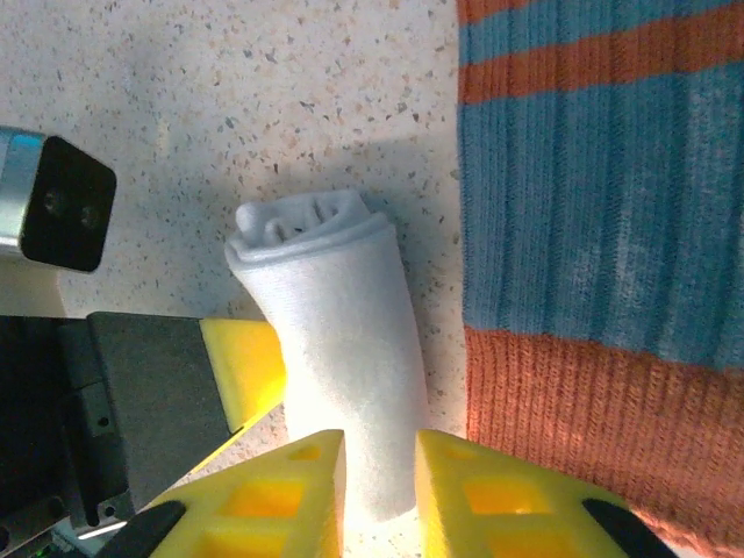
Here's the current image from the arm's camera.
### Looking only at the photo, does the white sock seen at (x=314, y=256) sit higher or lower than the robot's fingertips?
higher

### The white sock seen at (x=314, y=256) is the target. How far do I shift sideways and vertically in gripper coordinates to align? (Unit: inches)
0.7 inches left; 1.0 inches up

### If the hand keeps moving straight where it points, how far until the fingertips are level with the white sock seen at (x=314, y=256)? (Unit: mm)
43 millimetres

